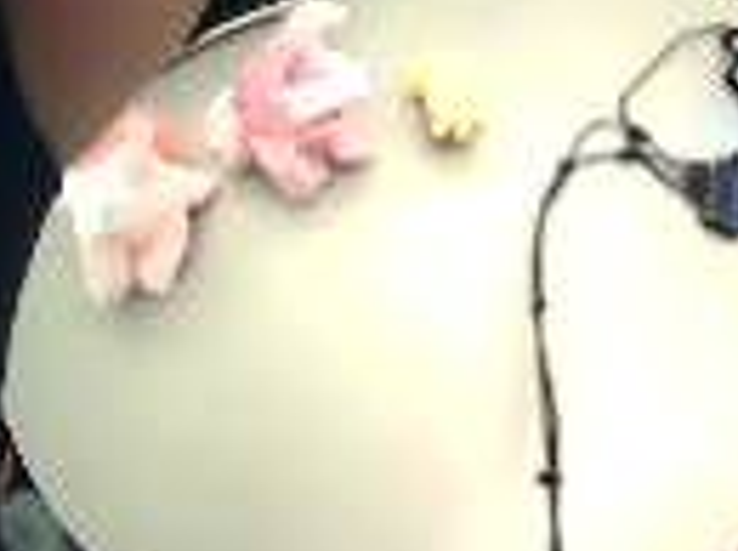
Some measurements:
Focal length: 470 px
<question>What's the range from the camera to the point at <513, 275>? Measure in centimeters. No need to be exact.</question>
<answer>Somewhere near 34 cm.</answer>
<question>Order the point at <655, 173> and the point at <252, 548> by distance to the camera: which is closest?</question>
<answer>The point at <252, 548> sits closer.</answer>
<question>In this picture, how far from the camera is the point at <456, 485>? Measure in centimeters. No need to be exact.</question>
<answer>It's roughly 29 cm from the lens.</answer>
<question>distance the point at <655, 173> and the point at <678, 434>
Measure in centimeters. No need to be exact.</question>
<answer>Looks like 24 cm.</answer>
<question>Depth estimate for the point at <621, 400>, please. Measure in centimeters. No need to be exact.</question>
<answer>It's about 29 cm away.</answer>
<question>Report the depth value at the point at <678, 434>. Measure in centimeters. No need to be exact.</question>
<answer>The depth is 27 cm.</answer>
